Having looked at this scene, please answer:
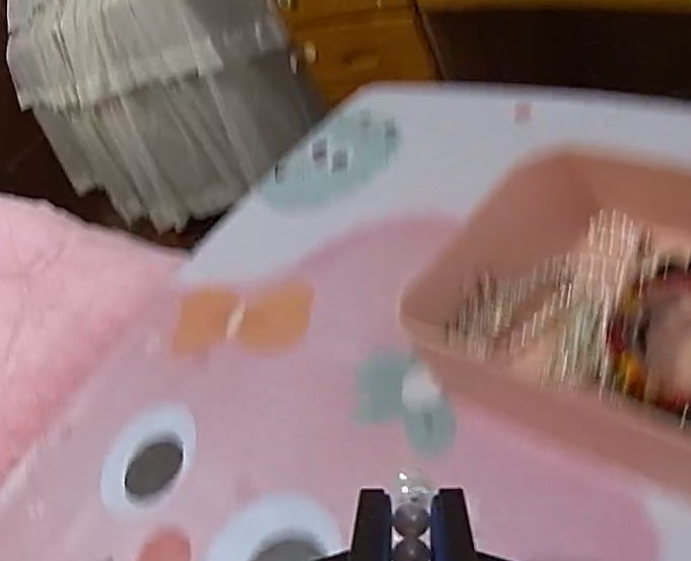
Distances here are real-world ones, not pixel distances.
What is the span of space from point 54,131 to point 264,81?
53.02 inches

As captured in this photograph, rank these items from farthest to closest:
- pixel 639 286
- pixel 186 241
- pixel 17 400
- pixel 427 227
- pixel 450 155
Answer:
1. pixel 186 241
2. pixel 17 400
3. pixel 450 155
4. pixel 427 227
5. pixel 639 286

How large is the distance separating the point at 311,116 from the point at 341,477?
1.224 metres

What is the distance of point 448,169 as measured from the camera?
1.286 feet

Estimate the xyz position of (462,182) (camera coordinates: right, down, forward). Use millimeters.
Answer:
(71, -62, 377)

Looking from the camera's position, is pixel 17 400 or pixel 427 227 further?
pixel 17 400

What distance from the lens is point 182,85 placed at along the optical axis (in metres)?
1.414

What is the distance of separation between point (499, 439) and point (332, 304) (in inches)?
5.33

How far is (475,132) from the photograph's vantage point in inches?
16.22

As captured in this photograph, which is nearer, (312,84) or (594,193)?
(594,193)

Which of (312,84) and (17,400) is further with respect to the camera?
(312,84)

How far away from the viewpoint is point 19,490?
355mm

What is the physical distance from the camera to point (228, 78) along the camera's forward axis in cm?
127.2

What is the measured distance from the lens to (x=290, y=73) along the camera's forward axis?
1.333m

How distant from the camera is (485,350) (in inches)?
10.52

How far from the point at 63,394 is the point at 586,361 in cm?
58.4

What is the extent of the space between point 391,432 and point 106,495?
17.2 centimetres

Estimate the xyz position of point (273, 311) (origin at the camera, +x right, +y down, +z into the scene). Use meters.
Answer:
(-0.042, 0.018, 0.363)

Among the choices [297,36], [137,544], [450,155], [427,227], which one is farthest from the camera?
[297,36]

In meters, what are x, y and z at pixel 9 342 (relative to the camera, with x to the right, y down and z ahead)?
(-0.478, 0.076, 0.787)

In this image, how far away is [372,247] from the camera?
367 mm

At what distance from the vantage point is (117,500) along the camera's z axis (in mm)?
309

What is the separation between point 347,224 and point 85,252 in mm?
616
